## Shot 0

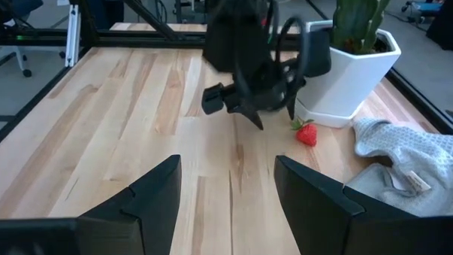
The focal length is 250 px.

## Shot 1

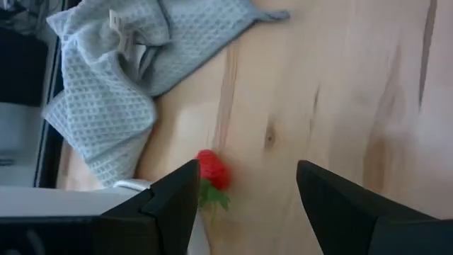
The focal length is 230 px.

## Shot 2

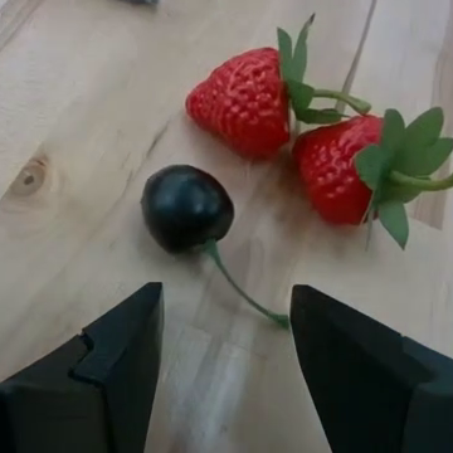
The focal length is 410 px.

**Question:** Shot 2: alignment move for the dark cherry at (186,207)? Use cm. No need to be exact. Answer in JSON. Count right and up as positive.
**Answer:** {"right_cm": -1, "up_cm": 2}

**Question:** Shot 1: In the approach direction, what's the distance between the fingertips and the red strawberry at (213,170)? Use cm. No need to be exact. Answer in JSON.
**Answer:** {"estimate_cm": 6}

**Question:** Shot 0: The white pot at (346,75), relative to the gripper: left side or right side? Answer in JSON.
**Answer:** {"estimate": "right"}

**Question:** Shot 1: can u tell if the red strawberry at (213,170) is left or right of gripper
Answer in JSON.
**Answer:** {"estimate": "left"}

